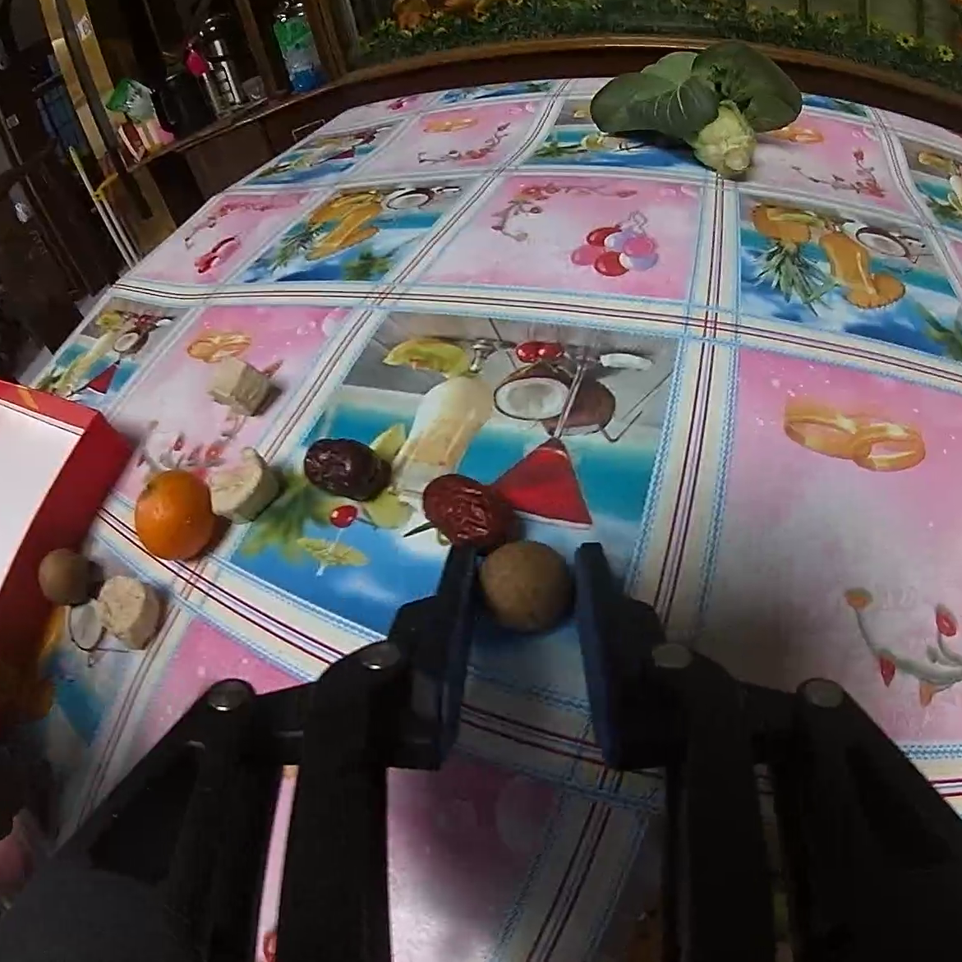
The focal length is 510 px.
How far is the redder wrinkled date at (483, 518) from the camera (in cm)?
14.0
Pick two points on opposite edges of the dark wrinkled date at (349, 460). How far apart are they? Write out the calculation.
True size ~ 1.8 cm
Opposite edges: (340, 496), (355, 440)
Size in pixels = sqrt((355 - 340)**2 + (496 - 440)**2) = 58 px
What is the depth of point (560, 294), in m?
0.20
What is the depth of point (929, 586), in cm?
10.4
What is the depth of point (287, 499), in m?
0.16
